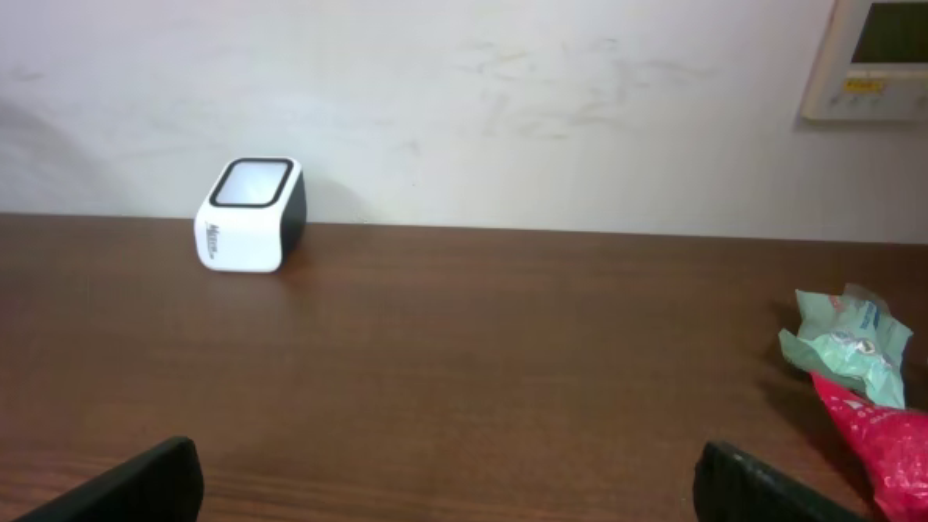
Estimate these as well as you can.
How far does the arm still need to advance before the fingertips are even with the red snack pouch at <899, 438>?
14.8cm in the pointing direction.
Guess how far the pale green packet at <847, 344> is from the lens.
35.1cm or so.
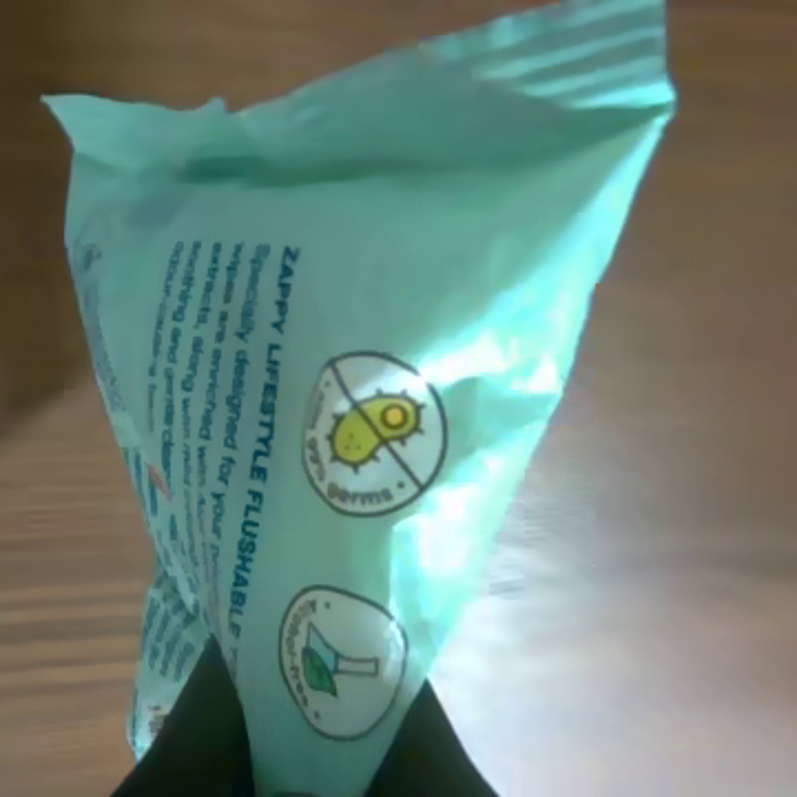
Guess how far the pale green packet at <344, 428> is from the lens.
6.0cm or so.
